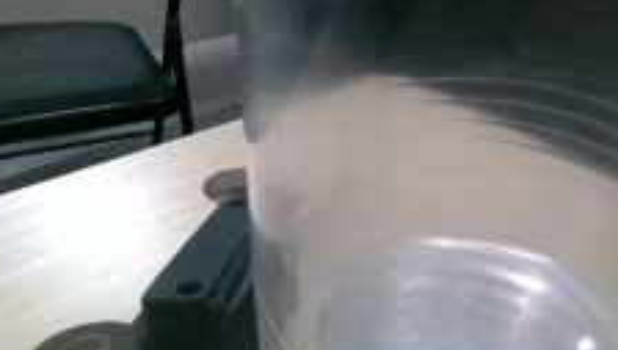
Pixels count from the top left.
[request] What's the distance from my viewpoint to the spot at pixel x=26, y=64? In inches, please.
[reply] Maybe 46.3 in.
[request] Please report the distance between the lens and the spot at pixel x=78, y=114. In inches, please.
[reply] It's roughly 42.6 in from the lens.
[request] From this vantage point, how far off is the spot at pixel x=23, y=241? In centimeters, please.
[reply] Close to 39.2 cm.
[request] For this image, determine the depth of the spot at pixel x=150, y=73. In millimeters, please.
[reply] 1183 mm, roughly.
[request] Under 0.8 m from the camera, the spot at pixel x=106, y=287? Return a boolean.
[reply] true
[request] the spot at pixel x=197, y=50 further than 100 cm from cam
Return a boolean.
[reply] true
